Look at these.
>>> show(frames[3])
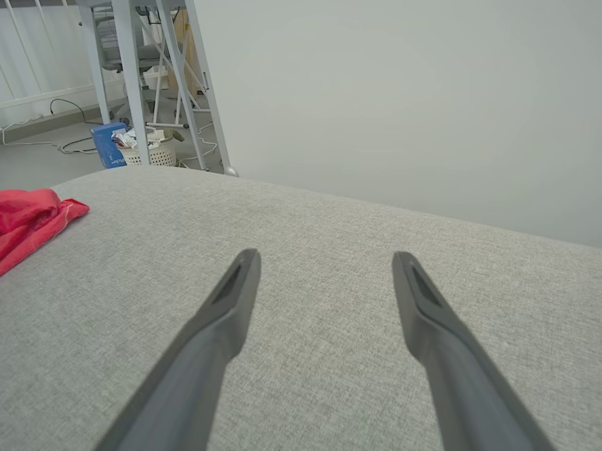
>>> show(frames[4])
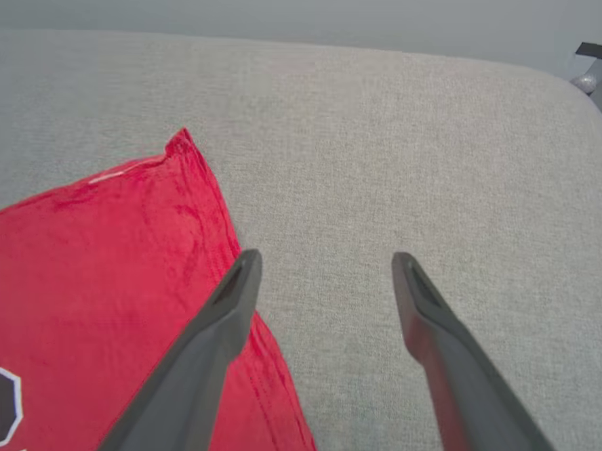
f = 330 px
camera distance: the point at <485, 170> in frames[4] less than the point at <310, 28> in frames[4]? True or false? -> true
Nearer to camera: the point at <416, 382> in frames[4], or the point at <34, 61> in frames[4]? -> point at <416, 382> in frames[4]
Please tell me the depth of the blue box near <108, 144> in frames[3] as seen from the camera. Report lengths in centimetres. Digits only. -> 162.0
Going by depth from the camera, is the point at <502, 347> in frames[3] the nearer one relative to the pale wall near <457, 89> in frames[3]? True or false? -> true
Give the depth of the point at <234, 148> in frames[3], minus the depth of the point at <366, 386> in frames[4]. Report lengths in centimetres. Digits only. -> 57.4
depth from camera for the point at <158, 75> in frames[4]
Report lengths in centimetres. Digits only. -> 33.2
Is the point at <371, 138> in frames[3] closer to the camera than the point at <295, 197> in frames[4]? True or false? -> false
